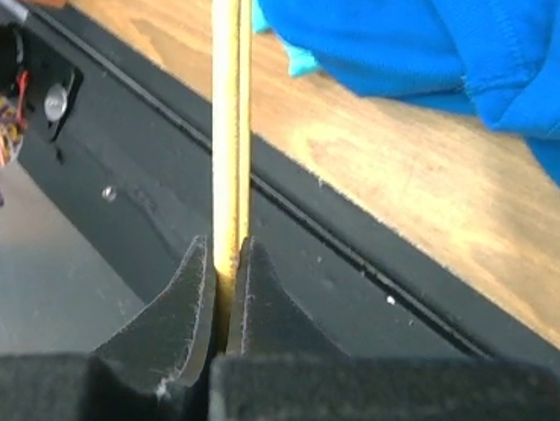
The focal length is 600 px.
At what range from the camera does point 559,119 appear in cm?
22.0

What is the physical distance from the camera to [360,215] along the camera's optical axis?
33.5cm

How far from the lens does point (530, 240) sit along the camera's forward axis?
0.919ft

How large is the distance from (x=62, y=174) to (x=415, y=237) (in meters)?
0.32

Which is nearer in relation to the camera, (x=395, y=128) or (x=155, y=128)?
(x=395, y=128)

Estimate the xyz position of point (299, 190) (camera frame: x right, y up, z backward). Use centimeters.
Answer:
(1.2, 1.2, -35.9)

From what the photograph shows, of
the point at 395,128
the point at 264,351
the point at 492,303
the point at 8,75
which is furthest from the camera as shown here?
the point at 8,75

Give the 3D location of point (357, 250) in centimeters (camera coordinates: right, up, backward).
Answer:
(4.3, -2.2, -33.7)

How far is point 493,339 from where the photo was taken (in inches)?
11.59

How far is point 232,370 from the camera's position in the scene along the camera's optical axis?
0.04 m

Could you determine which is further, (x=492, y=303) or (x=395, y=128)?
(x=395, y=128)

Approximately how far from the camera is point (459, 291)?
0.995ft

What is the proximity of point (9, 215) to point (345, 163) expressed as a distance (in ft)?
1.20

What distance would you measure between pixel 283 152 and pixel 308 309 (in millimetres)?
95

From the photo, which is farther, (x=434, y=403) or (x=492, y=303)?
(x=492, y=303)

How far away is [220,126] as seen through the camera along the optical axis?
11.6cm

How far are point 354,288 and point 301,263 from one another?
37 mm

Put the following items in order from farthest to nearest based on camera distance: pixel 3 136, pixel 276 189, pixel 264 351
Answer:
pixel 3 136 → pixel 276 189 → pixel 264 351

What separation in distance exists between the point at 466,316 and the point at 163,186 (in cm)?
22.8

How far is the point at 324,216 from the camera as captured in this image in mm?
349

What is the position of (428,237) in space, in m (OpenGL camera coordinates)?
(0.076, -0.014, -0.310)

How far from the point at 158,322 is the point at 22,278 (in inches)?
19.81

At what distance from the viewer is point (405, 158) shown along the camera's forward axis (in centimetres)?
31.5
